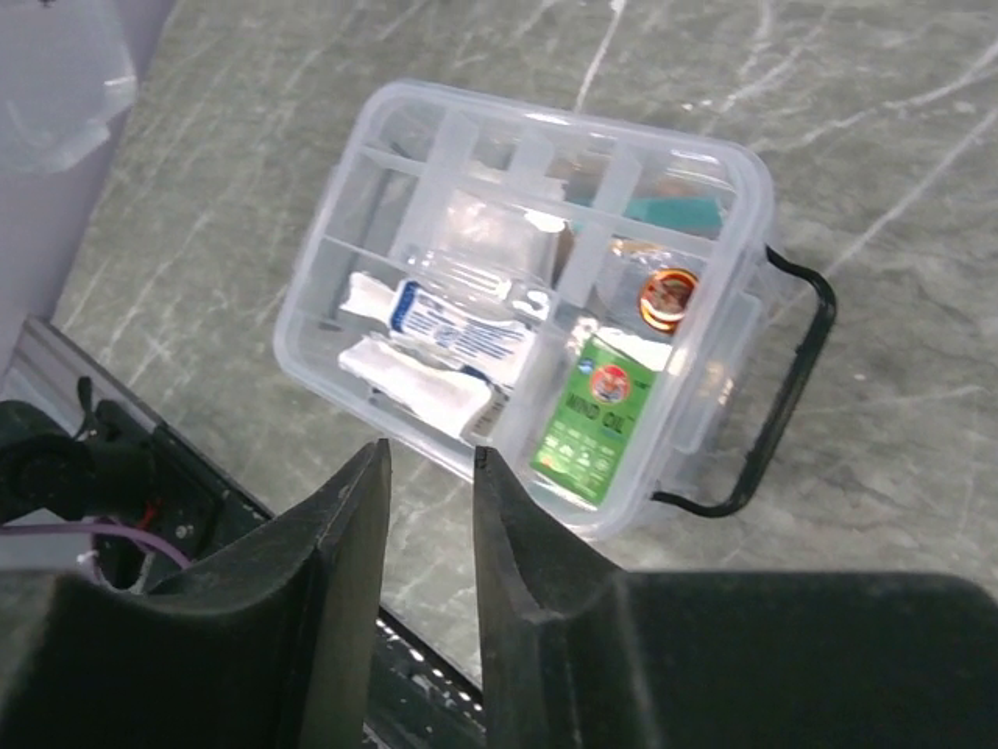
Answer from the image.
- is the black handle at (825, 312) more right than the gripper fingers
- yes
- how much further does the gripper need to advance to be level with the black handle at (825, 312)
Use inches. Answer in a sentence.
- The approach depth from the fingertips to the black handle at (825, 312) is about 4.3 inches.
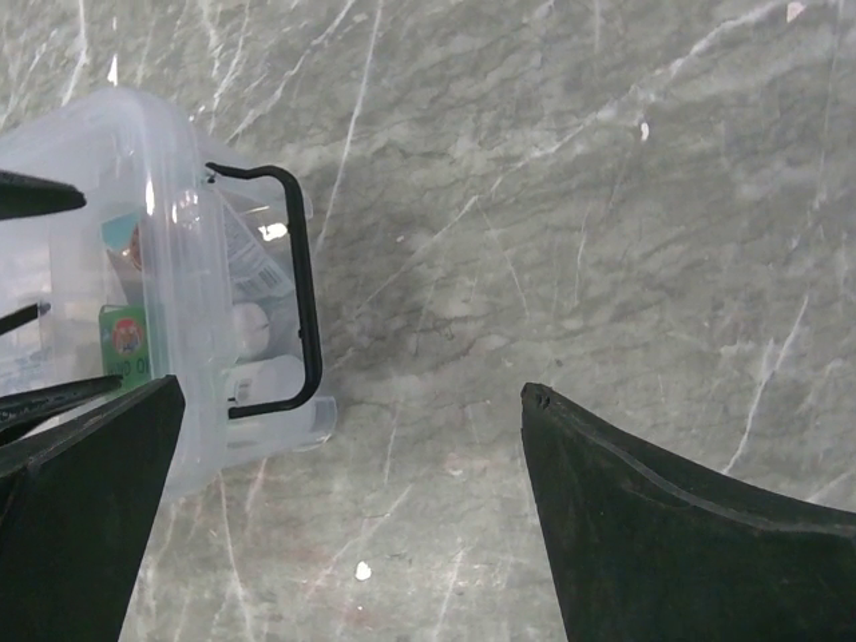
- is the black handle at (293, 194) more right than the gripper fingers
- no
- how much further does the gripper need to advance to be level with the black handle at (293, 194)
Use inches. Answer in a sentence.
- The approach depth from the fingertips to the black handle at (293, 194) is about 5.0 inches.
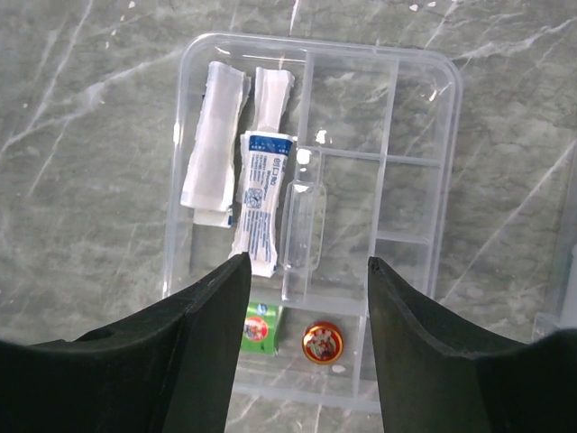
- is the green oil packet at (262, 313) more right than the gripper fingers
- no
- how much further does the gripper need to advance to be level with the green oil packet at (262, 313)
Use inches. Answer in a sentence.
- The approach depth from the fingertips to the green oil packet at (262, 313) is about 0.9 inches.
